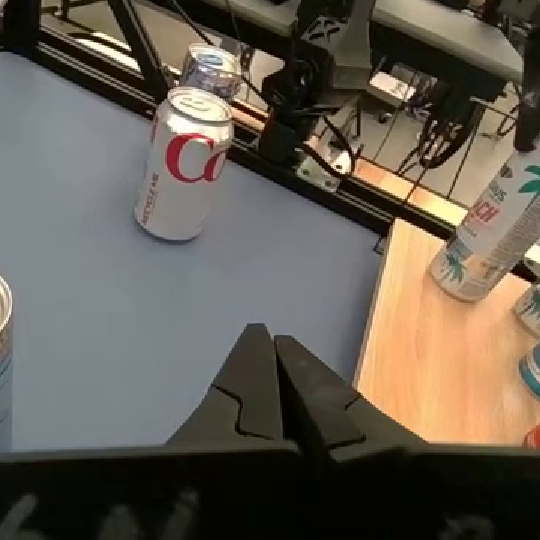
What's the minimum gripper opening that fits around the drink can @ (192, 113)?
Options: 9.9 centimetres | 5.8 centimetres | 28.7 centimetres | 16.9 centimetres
5.8 centimetres
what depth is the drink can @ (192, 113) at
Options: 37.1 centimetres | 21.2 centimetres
37.1 centimetres
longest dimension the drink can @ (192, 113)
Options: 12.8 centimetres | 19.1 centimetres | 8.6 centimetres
12.8 centimetres
